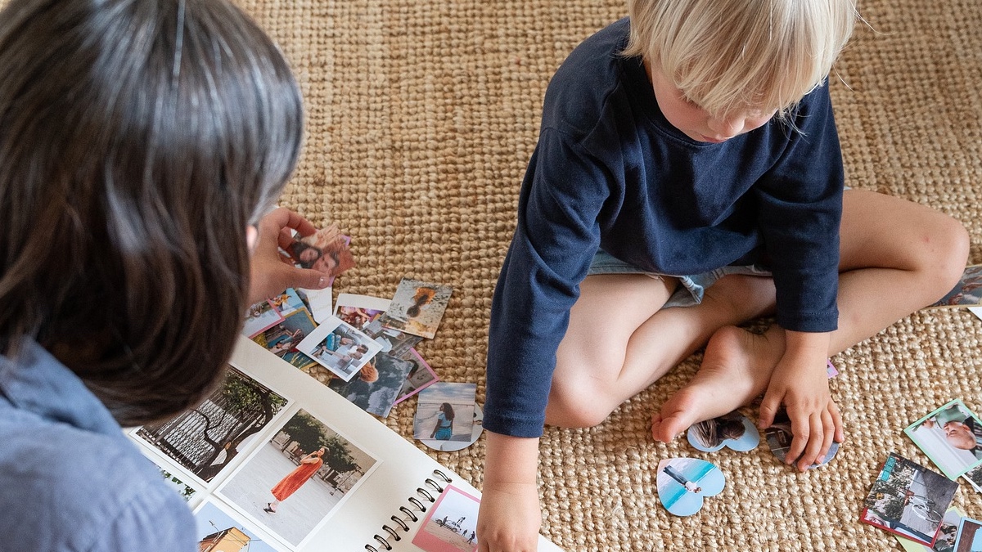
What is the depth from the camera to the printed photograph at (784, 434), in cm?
91.8
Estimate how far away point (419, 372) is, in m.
0.948
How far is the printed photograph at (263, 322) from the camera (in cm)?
97.1
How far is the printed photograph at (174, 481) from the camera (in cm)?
81.7
